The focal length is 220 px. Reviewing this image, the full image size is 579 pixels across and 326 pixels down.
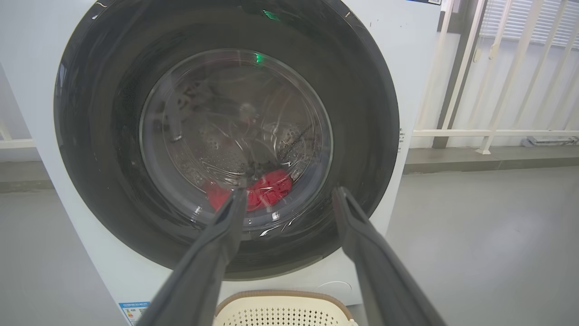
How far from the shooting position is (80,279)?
2.051ft

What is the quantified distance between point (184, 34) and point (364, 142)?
0.271 metres

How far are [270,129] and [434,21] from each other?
29.6cm

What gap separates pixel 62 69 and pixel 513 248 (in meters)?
1.234

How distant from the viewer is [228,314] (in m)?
0.448

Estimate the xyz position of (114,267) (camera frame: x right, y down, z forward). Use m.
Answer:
(-0.331, 0.208, 0.398)

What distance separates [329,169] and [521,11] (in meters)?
1.550

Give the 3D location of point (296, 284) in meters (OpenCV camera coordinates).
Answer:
(0.016, 0.280, 0.481)

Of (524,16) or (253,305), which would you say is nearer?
(253,305)

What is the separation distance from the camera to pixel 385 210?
0.432 m

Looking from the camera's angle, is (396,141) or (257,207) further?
(257,207)

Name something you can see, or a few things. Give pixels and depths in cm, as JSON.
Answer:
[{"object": "white railing", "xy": [497, 133], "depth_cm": 136.3}, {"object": "smooth grey floor", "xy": [489, 244], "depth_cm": 76.0}]

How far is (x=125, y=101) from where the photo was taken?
281mm

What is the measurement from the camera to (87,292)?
1.935 ft

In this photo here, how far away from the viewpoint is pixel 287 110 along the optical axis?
0.370m

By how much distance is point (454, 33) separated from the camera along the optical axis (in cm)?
113.5

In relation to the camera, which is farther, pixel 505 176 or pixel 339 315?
pixel 505 176

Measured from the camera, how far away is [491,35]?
1.113 meters
